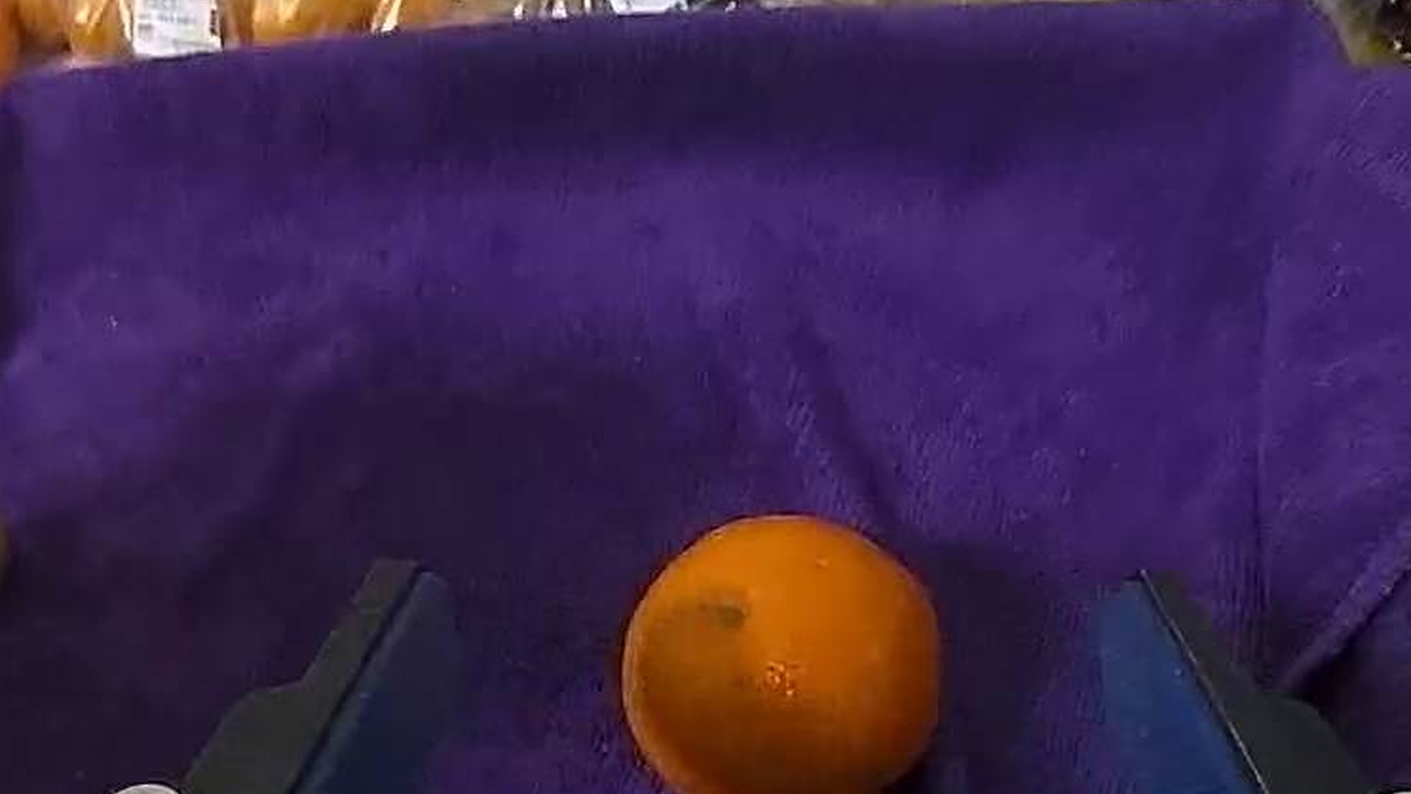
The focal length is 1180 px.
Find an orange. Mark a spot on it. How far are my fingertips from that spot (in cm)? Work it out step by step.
Where the fingertips would meet: at (789, 606), depth: about 12.9 cm
Orange: at (781, 648), depth: about 13.7 cm
Forward = object depth - fingertip depth = 13.7 - 12.9 = 0.8 cm
Right of the fingertips: about -0.1 cm
Down from the fingertips: about 0.8 cm
Total distance = sqrt(forward^2 + right^2 + down^2) = sqrt(0.8^2 + (-0.1)^2 + 0.8^2) = 1.1 cm
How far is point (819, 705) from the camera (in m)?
0.14
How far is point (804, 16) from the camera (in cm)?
23.1
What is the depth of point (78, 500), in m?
0.21
